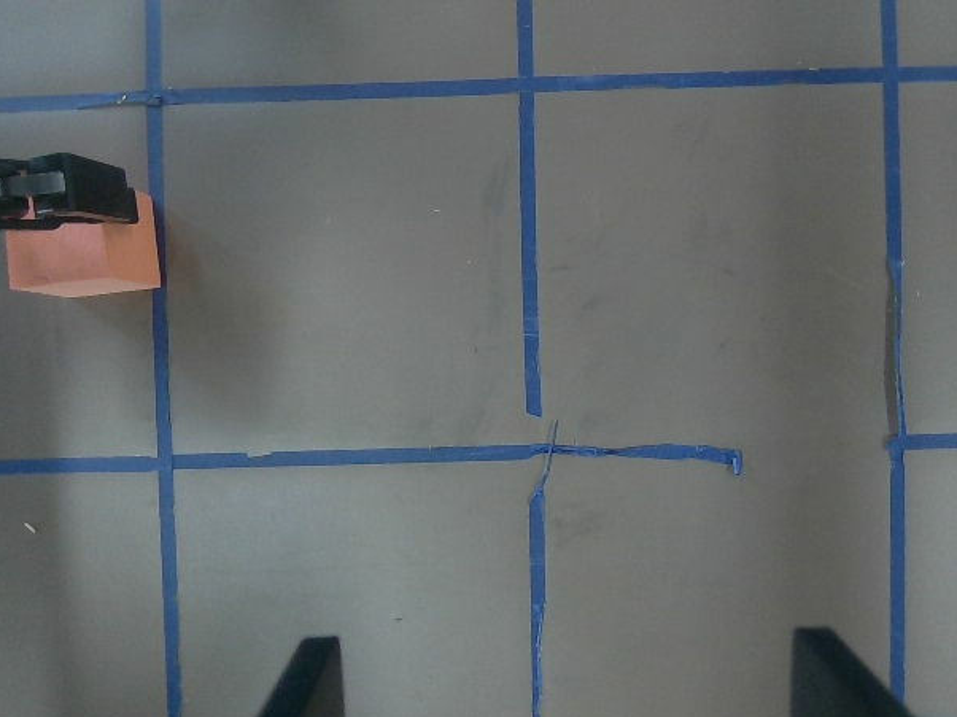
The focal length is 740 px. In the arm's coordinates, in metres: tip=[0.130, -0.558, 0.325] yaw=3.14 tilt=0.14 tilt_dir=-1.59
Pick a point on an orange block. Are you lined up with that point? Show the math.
Orange block: at (78, 258)
Going straight down, the gripper lands at: (530, 488)
Gap right in the image ≈ -0.256 m
Gap up in the image ≈ 0.145 m
Image right, in the arm's axes = (cos(yaw), sin(yaw)) = (cos(3.14), sin(3.14)) = (-1.000, 0.002)
Image up, in the arm's axes = (-sin(yaw), cos(yaw)) = (-0.002, -1.000)
Move = gap right × image right + gap up × image up = -0.256 × (-1.000, 0.002) + 0.145 × (-0.002, -1.000) = (0.256, -0.146) m
Goal = tip + move = (0.130, -0.558) + (0.256, -0.146) = (0.386, -0.704) m
Distance to move = √(0.256² + (-0.146)²) = 0.295 m
Lined up (within 0.02 m)? 0.295 ≥ 0.02, so no
